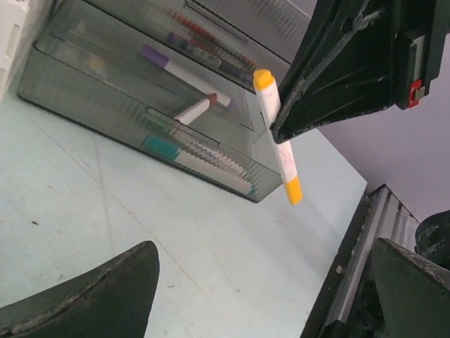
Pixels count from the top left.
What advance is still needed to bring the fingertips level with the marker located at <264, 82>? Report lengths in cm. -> 10.8 centimeters
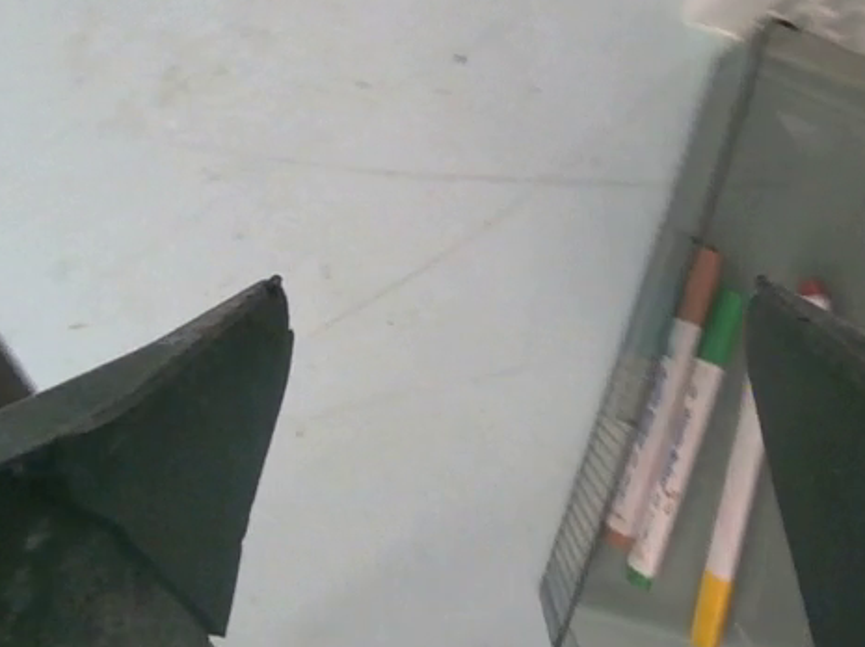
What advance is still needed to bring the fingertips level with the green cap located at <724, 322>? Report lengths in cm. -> 8.5 centimeters
